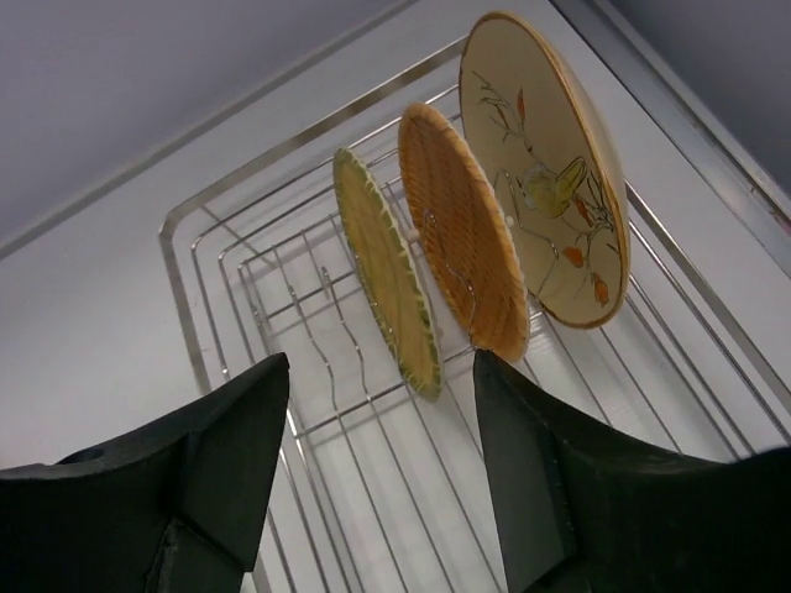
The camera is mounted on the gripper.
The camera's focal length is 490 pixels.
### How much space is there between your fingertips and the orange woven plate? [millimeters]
209

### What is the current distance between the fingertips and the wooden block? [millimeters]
Not in this picture

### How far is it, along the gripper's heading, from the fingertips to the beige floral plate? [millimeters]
172

